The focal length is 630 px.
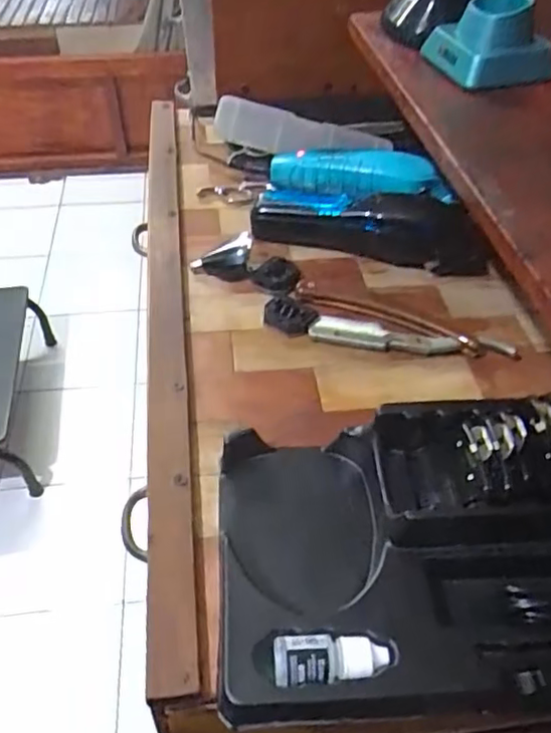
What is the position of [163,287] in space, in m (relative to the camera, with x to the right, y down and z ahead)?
(-0.079, -0.055, 0.440)

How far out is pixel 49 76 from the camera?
2.32 metres

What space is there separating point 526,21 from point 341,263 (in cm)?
20.5

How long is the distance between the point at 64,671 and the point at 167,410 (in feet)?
3.48

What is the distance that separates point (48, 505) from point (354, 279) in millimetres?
1180

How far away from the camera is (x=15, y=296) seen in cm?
161.9

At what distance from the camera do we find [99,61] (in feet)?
7.59

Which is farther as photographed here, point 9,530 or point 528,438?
point 9,530

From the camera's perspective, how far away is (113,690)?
117.5cm

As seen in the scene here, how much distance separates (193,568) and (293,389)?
0.443 feet

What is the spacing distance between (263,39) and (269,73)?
1.44 inches

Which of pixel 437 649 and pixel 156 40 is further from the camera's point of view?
pixel 156 40

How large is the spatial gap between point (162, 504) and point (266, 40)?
49.6 cm

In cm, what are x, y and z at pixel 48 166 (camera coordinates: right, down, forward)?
(-91.9, -81.3, 254.8)

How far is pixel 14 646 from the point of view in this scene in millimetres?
1221

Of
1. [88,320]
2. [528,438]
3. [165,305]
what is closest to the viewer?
[528,438]

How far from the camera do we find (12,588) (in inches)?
50.13

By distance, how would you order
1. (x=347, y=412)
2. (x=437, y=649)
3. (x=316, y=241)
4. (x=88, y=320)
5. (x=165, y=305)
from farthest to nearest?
(x=88, y=320), (x=316, y=241), (x=165, y=305), (x=347, y=412), (x=437, y=649)

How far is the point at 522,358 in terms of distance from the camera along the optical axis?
418 mm

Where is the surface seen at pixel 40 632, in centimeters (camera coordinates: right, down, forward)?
(-46.2, 52.4, 123.1)

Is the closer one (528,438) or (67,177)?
(528,438)

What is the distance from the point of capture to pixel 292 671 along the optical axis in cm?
25.3

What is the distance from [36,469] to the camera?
1482 millimetres
